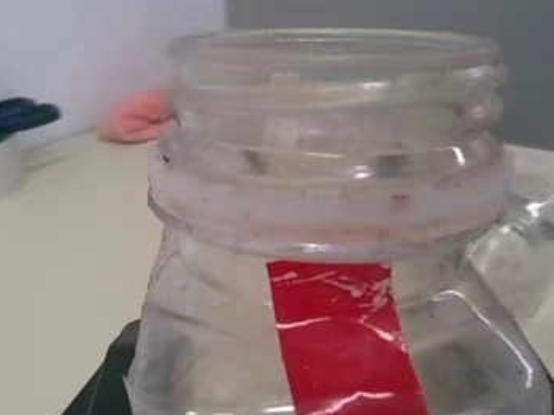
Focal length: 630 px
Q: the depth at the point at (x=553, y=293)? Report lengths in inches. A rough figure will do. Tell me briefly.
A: From where the picture was taken, the point at (x=553, y=293) is about 14 inches away.
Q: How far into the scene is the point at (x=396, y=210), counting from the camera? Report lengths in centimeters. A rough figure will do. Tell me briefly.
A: The point at (x=396, y=210) sits 7 centimeters from the camera.
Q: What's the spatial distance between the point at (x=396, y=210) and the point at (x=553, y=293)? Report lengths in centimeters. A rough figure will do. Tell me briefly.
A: The 3D distance between the point at (x=396, y=210) and the point at (x=553, y=293) comes to 33 centimeters.
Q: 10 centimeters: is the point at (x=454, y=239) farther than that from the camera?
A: No
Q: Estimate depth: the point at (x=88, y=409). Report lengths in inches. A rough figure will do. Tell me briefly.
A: The range from the camera to the point at (x=88, y=409) is 3 inches.
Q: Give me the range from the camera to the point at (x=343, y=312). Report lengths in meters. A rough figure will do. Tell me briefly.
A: The estimated depth of the point at (x=343, y=312) from the camera is 0.06 meters.
